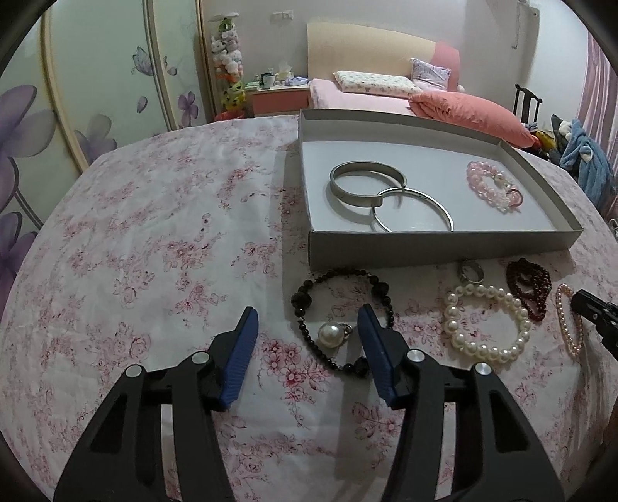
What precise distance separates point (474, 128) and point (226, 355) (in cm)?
137.6

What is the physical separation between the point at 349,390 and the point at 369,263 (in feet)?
0.248

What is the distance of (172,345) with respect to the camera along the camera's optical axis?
0.115m

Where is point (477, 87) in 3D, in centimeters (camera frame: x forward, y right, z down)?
(162.6, 183.7, -177.6)

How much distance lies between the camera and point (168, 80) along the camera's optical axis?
0.989 metres

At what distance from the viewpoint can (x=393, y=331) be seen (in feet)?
0.295

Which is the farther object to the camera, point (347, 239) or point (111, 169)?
point (111, 169)

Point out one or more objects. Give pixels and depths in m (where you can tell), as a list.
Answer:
- small silver ring (471, 272)
- pearl ring (332, 335)
- white pearl bracelet (487, 324)
- black bead bracelet (340, 309)
- grey tray (425, 251): 0.136 m

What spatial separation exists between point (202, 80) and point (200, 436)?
223.8cm

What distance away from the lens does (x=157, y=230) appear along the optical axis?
175mm

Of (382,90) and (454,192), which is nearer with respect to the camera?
(454,192)

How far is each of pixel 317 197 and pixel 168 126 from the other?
1.500 metres

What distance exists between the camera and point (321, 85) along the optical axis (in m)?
1.549

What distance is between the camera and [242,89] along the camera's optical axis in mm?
1624

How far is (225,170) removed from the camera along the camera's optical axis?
0.746 feet

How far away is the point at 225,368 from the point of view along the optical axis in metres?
0.067

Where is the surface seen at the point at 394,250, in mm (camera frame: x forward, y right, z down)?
(133, 50, 0)

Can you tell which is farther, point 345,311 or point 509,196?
point 509,196
